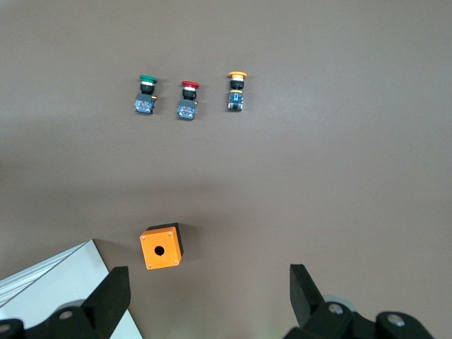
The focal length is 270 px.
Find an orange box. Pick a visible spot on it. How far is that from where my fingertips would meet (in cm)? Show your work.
Where the fingertips would meet: pixel (209, 270), depth ≈ 16.4 cm
Orange box: pixel (160, 240), depth ≈ 58.5 cm
Forward = object depth − fingertip depth = 58.5 − 16.4 = 42.1 cm
Right of the fingertips ≈ -13.3 cm
Down from the fingertips ≈ 9.0 cm
Total distance = √(forward² + right² + down²) = √(42.1² + (-13.3)² + 9.0²) = 45.1 cm
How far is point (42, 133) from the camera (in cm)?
62.2
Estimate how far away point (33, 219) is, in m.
0.646
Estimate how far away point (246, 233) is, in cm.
64.4
